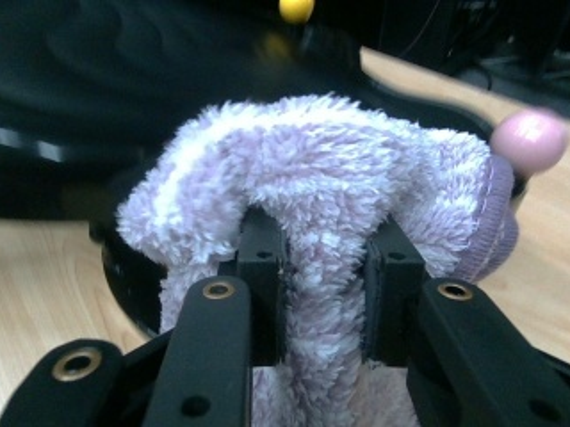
Input: Is point (430, 369) nearer to the camera than the fluffy pale-lilac sock seen at (326, 178), or the other way round?
Output: Point (430, 369), it seems.
Input: Which one is farther, camera-wise: point (480, 54) or point (232, 184)?
Output: Farther: point (480, 54)
Input: which is nearer, point (216, 242) or point (89, 388)
Output: Point (89, 388) is closer to the camera.
Input: Is point (31, 335) or is point (294, 394) the farther one from the camera?
Output: Point (31, 335), it's more distant.
